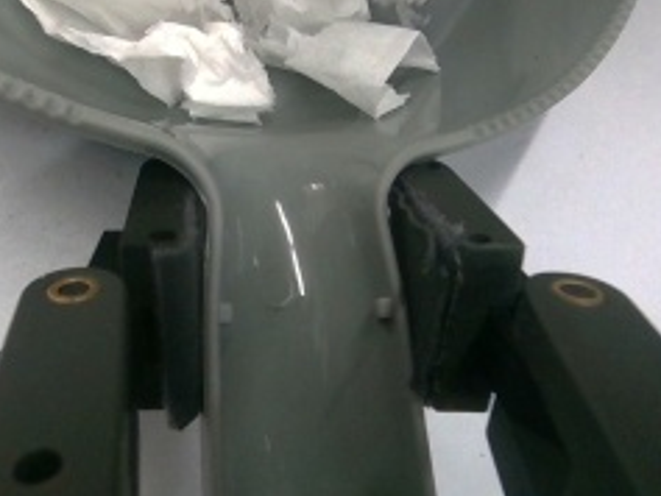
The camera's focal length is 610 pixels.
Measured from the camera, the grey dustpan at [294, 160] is 0.096 m away.
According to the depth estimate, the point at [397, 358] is 0.083 m from the camera.
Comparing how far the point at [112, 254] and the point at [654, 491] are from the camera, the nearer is the point at [654, 491].
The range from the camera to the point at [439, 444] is 0.122 m.
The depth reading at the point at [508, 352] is 0.075 m.
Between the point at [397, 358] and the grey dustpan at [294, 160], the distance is 0.035 m.
